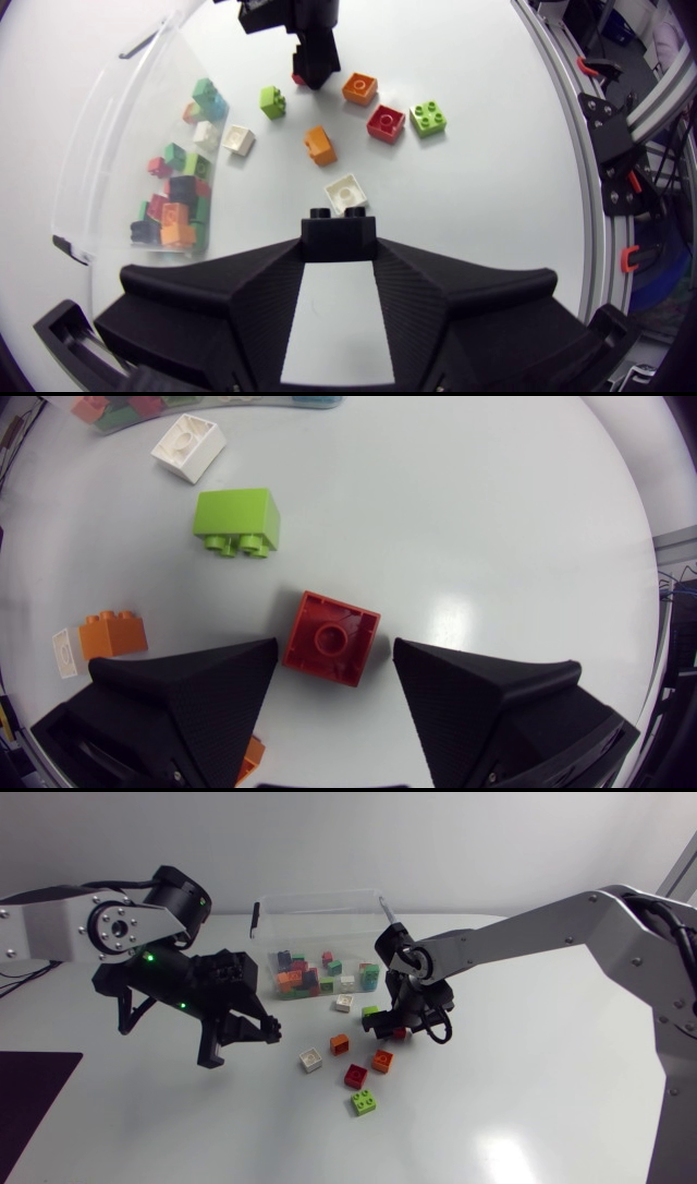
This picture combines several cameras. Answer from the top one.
Let's figure out how wide the black brick at <340, 227> is. Give it in millimetres. Answer: 19 millimeters
how long the black brick at <340, 227> is, in millimetres? Answer: 32 millimeters
